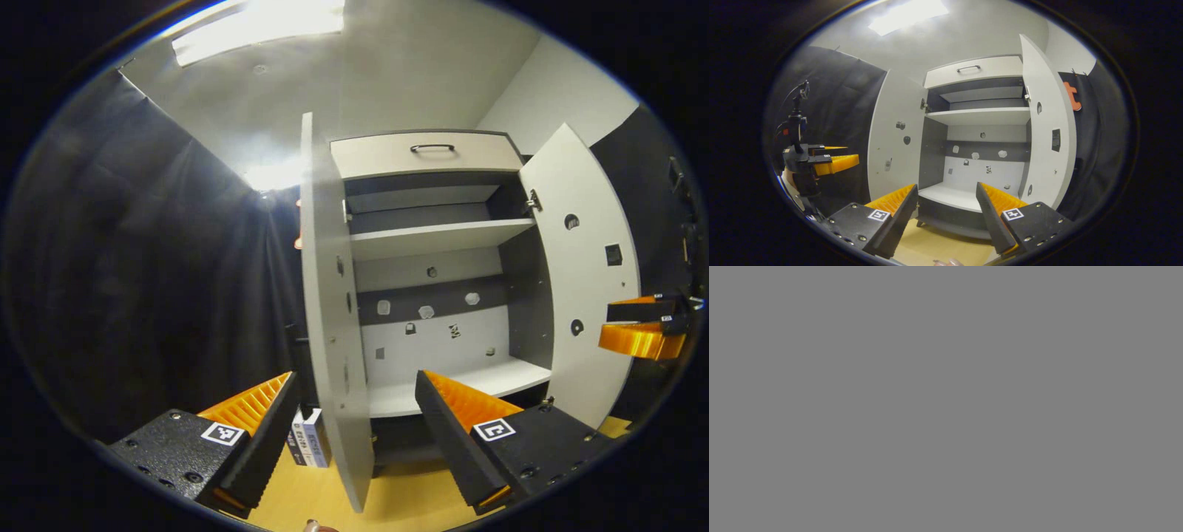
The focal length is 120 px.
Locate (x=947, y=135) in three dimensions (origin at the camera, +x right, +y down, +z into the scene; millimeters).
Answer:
(6, -7, 794)

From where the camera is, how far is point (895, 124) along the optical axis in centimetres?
40.0

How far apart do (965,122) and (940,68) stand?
375 millimetres

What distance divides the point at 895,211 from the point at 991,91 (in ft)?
2.059

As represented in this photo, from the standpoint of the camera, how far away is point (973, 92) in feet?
1.915

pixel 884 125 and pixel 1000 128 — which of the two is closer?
pixel 884 125

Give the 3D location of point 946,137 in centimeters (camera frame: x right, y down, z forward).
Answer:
(0.1, 1.6, 79.0)

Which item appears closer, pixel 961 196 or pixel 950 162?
pixel 961 196

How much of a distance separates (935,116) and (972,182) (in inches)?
19.59

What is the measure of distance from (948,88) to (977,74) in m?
0.171

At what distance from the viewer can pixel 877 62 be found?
2.721 feet

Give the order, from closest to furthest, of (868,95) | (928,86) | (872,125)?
(872,125)
(928,86)
(868,95)

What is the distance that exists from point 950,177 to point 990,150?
33.9cm

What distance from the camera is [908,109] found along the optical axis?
45.9cm

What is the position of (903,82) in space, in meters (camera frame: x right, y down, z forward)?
(-0.178, -0.250, 0.418)

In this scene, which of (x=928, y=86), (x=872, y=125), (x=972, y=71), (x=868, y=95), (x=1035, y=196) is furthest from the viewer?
(x=868, y=95)

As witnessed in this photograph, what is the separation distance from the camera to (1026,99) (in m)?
0.341

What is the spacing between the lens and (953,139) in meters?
0.774

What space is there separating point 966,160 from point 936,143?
22.2 centimetres

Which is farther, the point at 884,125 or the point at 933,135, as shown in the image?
the point at 933,135

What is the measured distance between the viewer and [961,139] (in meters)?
0.748

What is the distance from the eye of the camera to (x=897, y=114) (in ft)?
1.331

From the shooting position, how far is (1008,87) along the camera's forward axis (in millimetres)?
455
